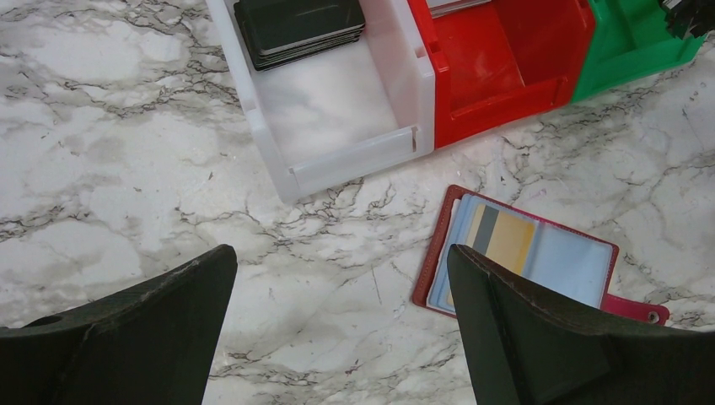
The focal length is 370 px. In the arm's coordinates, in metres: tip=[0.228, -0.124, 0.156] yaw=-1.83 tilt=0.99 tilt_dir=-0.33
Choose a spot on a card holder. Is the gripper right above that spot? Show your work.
Card holder: at (561, 249)
Spot straight below the gripper: (331, 251)
Offset right in the picture ≈ 0.196 m
Offset up in the picture ≈ 0.000 m
Picture right, in the arm's axes = (cos(yaw), sin(yaw)) = (cos(-1.83), sin(-1.83)) = (-0.256, -0.967)
Picture up, in the arm's axes = (-sin(yaw), cos(yaw)) = (0.967, -0.256)
Move = offset right * picture right + offset up * picture up = 0.196 * (-0.256, -0.967) + 0.000 * (0.967, -0.256) = (-0.050, -0.190) m
New position = tip + move = (0.228, -0.124) + (-0.050, -0.190) = (0.178, -0.314) m
Distance to move = sqrt((-0.050)^2 + (-0.190)^2) = 0.196 m
Lined up (within 0.02 m)? 0.196 >= 0.02, so no
